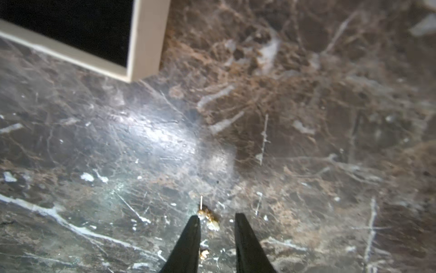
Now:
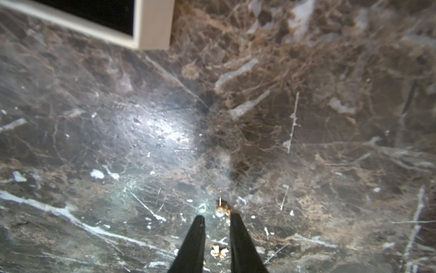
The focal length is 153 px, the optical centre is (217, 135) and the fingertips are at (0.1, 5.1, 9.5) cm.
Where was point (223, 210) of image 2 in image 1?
[204, 214]
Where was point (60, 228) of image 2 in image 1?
[46, 228]
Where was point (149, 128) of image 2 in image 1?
[138, 138]
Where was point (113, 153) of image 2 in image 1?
[104, 158]
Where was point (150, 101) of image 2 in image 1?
[140, 114]
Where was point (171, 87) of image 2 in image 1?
[159, 104]
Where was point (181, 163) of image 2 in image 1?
[166, 170]
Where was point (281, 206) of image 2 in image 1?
[256, 211]
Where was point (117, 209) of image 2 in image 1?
[104, 210]
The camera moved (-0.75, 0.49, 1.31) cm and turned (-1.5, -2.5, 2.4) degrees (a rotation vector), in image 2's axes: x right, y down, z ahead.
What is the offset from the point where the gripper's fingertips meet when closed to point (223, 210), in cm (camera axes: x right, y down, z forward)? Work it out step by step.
Match in image 1: (204, 214)
Lens distortion: small
With the camera's turn undone = (204, 214) rotated by (1.5, 2.5, -2.4) degrees = (214, 209)
Shift in x = 214 − 223 = -9 px, too small to triangulate
Estimated depth ≈ 11.9 cm
Right of the camera ≈ 0.5 cm
Down from the camera ≈ 5.4 cm
Offset = (right, down, depth) − fingertips = (0.5, 5.4, 11.9) − (0.1, 5.1, 9.5) = (0.4, 0.3, 2.4) cm
If I closed now, would that point be between the fingertips? no
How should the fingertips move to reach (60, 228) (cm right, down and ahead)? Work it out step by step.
Match in image 1: (46, 228)
Lens distortion: small
With the camera's turn undone = (46, 228) rotated by (1.5, 2.5, -2.4) degrees = (66, 225)
Shift in x = 66 − 60 = 6 px, too small to triangulate
Estimated depth ≈ 14.1 cm
Right of the camera ≈ -14.5 cm
Down from the camera ≈ 8.0 cm
Offset = (right, down, depth) − fingertips = (-14.5, 8.0, 14.1) − (0.1, 5.1, 9.5) = (-14.6, 2.9, 4.6) cm
If I closed now, would that point be between the fingertips? no
